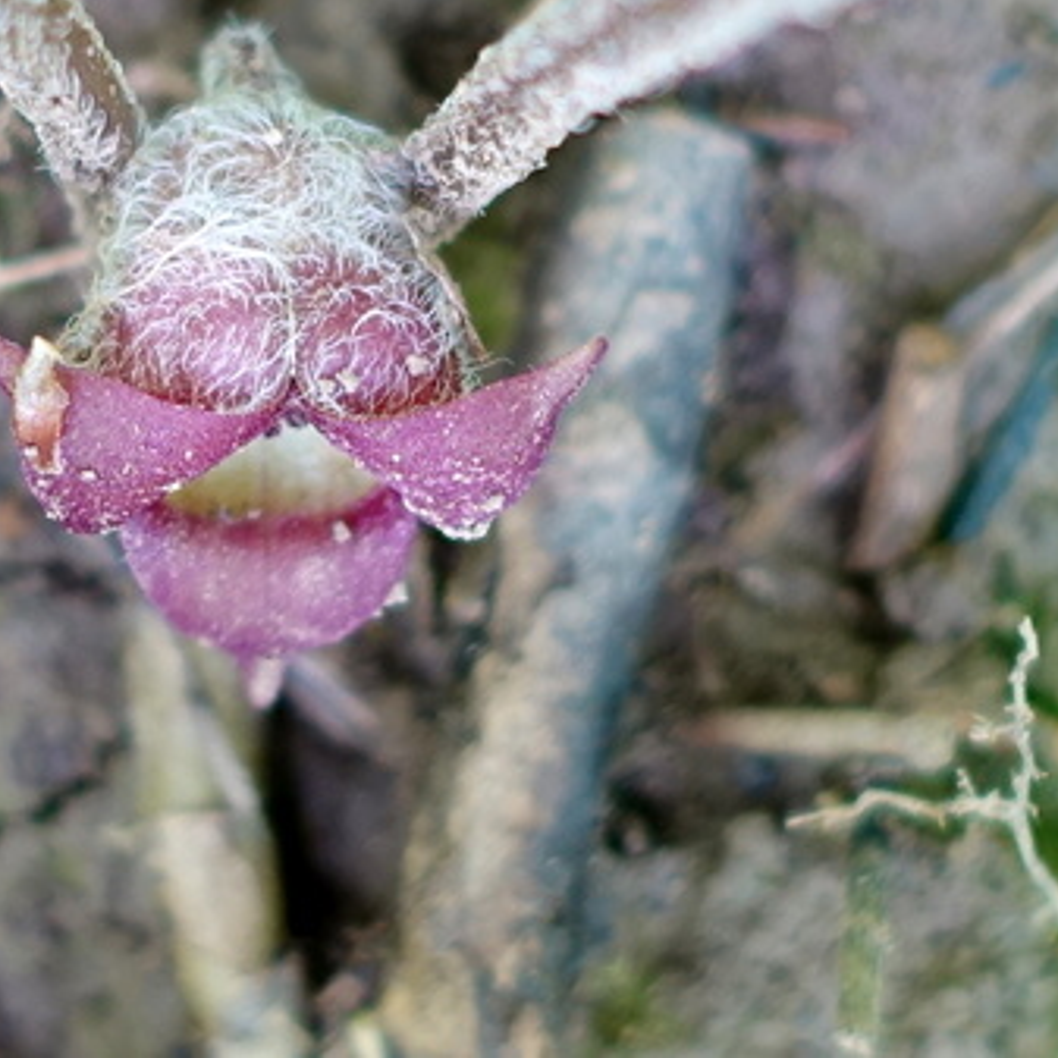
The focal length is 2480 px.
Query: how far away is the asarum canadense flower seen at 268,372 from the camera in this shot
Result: Estimated at 106 millimetres.
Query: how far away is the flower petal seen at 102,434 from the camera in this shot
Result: Estimated at 101 millimetres.
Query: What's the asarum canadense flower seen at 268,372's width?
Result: Maybe 27 millimetres.
